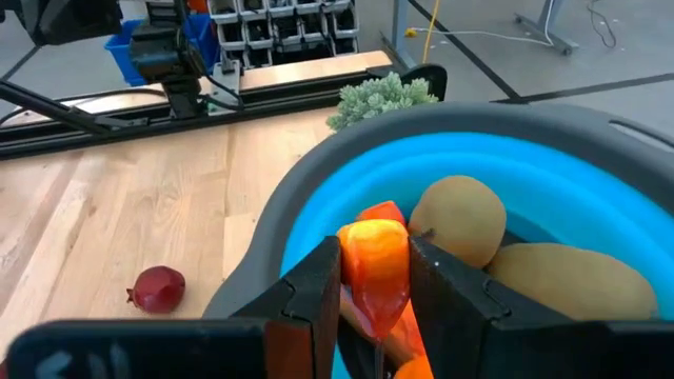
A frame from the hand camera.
Q1. What's the depth to point [611, 27], in cm? Answer in a sentence.
A1. It's 265.9 cm away.

Q2. Of point [230, 193] and point [305, 298], which lies nearer to the camera? Answer in a sentence.
A2. It looks like point [305, 298] is nearer.

Q3. please estimate depth for point [532, 53]
Report lengths in cm. Answer in a sentence.
A3. Its depth is about 245.2 cm.

Q4. Please report the distance between the lens and point [73, 270]. Report lengths in cm. Tell me briefly.
A4. About 39.6 cm from the camera.

Q5. How far off is point [489, 135] from whoever took this picture, in cm? Tell me briefly.
A5. Estimated at 20.0 cm.

Q6. Range to point [124, 248], in cm? Answer in a sentence.
A6. Its depth is about 41.3 cm.

